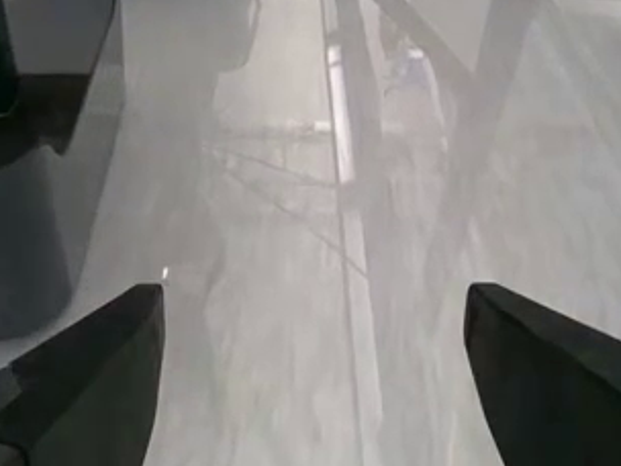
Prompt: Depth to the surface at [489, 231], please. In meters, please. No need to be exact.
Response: 0.30 meters from the camera.

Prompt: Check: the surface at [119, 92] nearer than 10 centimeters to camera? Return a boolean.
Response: false

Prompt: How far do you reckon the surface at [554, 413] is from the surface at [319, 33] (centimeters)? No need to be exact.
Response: My estimate is 36 centimeters.

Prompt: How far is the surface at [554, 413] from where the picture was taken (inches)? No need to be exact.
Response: Looks like 3 inches.

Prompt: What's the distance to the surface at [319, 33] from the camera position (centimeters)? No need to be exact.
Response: It's roughly 41 centimeters from the lens.

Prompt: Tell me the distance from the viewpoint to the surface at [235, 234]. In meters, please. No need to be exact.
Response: Looks like 0.28 meters.

